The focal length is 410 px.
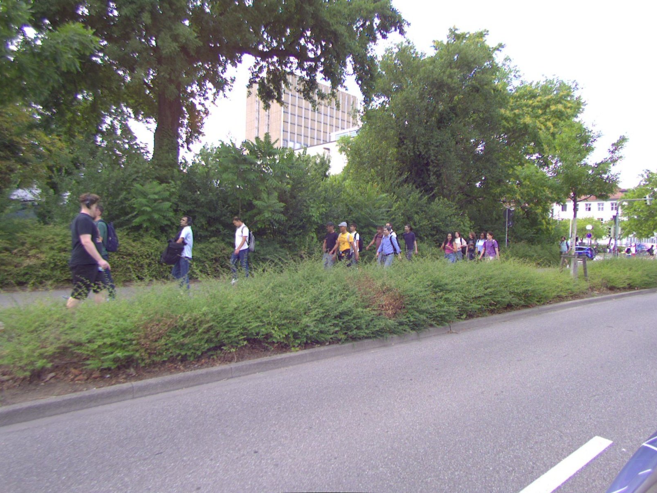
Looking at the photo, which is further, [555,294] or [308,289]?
[555,294]

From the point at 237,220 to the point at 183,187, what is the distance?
9.46 feet

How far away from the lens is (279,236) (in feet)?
44.7

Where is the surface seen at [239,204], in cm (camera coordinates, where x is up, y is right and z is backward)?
(133, -290, -1331)

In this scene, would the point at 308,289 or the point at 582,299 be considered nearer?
the point at 308,289

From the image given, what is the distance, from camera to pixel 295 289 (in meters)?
6.28

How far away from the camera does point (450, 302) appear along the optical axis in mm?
7076

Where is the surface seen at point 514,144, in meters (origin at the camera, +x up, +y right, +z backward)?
(5.81, 11.00, -24.00)

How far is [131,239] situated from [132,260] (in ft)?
2.28

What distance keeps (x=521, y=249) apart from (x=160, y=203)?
60.4ft

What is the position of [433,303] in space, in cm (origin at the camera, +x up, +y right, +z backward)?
(-91, 172, -674)

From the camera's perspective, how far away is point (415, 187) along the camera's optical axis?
756 inches

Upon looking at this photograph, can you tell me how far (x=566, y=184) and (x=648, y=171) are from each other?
46.0m

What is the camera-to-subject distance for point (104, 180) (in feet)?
34.4

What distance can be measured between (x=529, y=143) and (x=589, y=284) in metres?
9.98

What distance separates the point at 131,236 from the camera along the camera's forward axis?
10.2 meters

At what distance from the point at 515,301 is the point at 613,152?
6384 mm

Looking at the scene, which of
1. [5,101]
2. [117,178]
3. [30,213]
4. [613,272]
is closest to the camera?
[5,101]

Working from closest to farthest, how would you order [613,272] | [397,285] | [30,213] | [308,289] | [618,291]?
[308,289] → [397,285] → [30,213] → [618,291] → [613,272]

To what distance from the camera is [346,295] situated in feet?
20.1

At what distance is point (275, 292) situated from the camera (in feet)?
19.8

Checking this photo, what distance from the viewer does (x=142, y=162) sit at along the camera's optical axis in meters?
10.9
